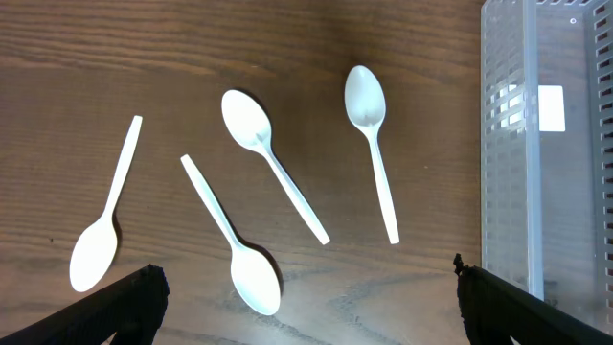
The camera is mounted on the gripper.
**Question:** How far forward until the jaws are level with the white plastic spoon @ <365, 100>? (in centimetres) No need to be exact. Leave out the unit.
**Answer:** 22

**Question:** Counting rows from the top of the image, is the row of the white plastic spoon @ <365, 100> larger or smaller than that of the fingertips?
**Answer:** smaller

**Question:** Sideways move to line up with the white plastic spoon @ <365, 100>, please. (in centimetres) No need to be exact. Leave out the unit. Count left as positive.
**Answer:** -5

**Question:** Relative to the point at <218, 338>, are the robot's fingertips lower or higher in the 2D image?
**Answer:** higher

